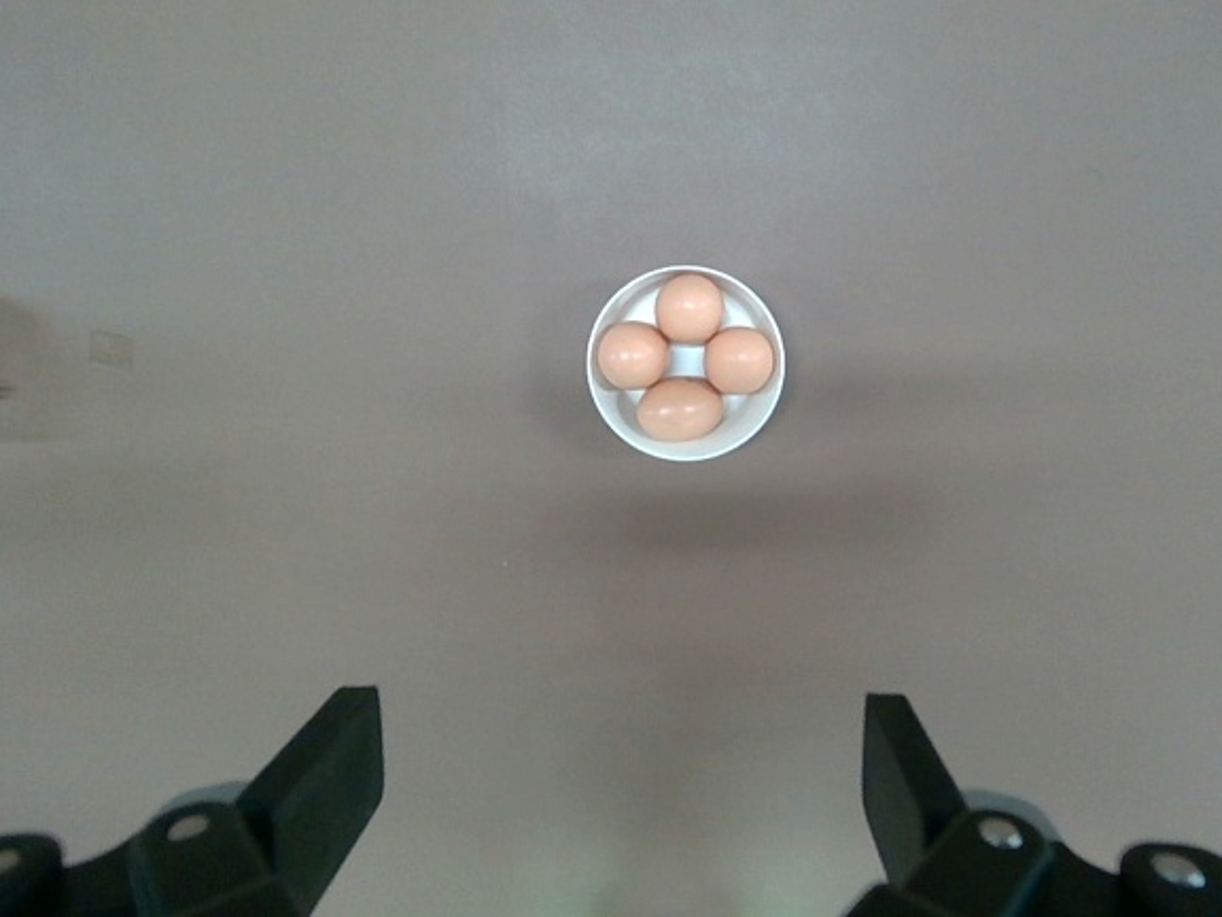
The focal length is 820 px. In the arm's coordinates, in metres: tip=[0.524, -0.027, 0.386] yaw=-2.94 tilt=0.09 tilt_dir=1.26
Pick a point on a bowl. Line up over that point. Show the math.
Bowl: at (684, 364)
Going straight down, the gripper lands at: (684, 400)
Gap right in the image ≈ -0.001 m
Gap up in the image ≈ 0.018 m
Image right, in the arm's axes = (cos(yaw), sin(yaw)) = (cos(-2.94), sin(-2.94)) = (-0.980, -0.200)
Image up, in the arm's axes = (-sin(yaw), cos(yaw)) = (0.200, -0.980)
Move = gap right * image right + gap up * image up = -0.001 * (-0.980, -0.200) + 0.018 * (0.200, -0.980) = (0.005, -0.017) m
Target = tip + move = (0.524, -0.027) + (0.005, -0.017) = (0.529, -0.044) m
Length of the move = sqrt(0.005^2 + (-0.017)^2) = 0.018 m
Already lined up (within 0.02 m)? 0.018 < 0.02, so yes
